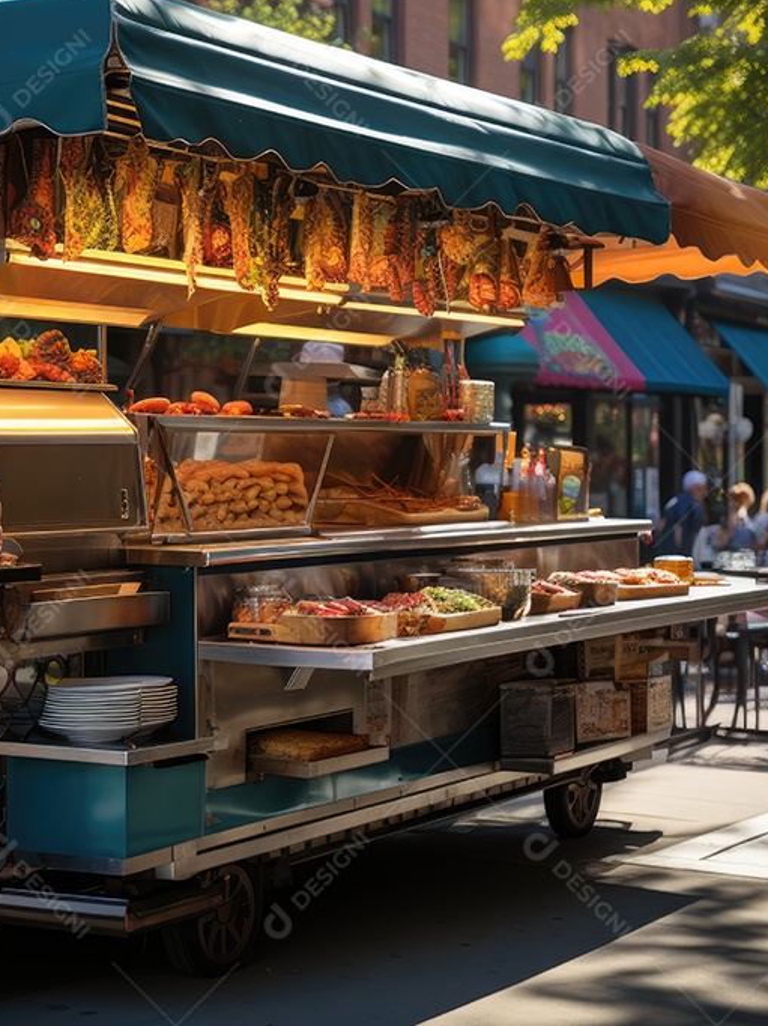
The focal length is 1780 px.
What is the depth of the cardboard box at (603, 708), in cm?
939.8
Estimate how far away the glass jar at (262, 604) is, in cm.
721.5
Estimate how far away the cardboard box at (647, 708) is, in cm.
1000.0
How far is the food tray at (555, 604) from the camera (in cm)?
898.4
